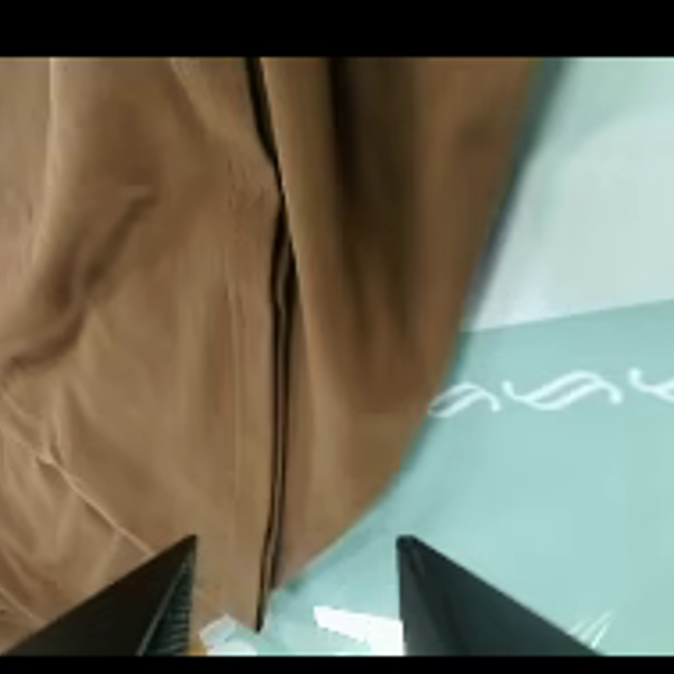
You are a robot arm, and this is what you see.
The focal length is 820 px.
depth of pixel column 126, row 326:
347 millimetres.
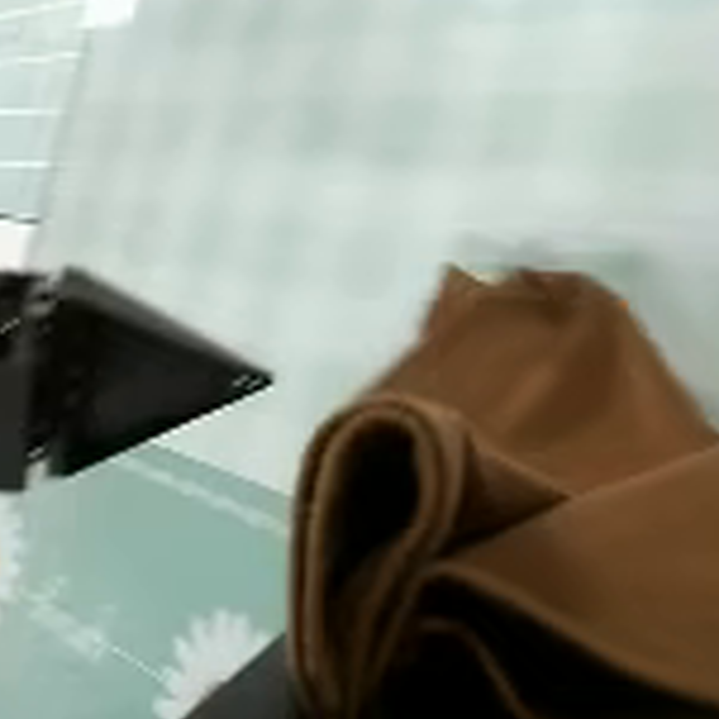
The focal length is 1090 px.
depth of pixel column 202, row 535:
659 millimetres.
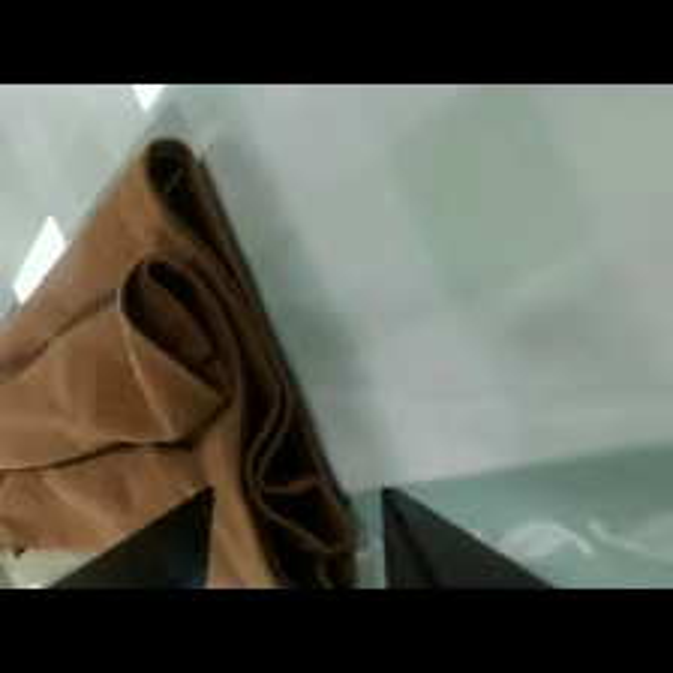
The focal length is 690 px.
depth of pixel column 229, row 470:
237 millimetres.
